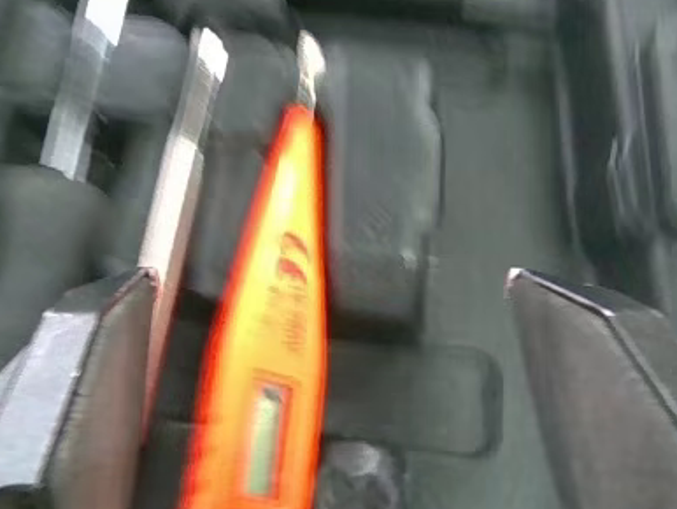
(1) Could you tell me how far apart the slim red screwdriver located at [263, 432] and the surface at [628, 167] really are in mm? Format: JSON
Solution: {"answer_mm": 81}
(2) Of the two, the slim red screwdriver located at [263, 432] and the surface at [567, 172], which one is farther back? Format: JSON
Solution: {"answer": "surface at [567, 172]"}
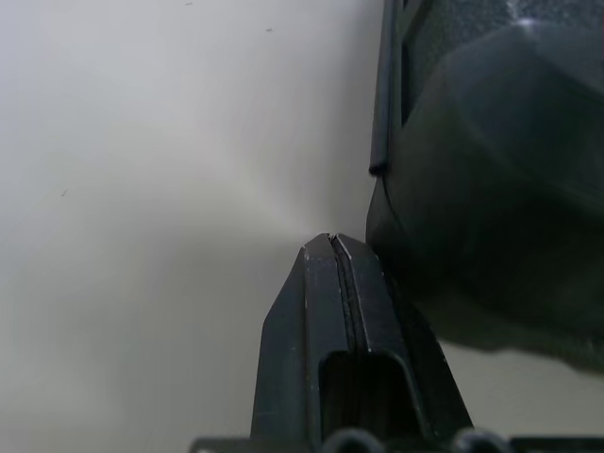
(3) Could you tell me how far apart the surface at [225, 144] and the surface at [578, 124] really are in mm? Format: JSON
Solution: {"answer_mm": 87}
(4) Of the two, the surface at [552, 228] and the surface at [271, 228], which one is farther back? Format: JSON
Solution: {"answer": "surface at [271, 228]"}
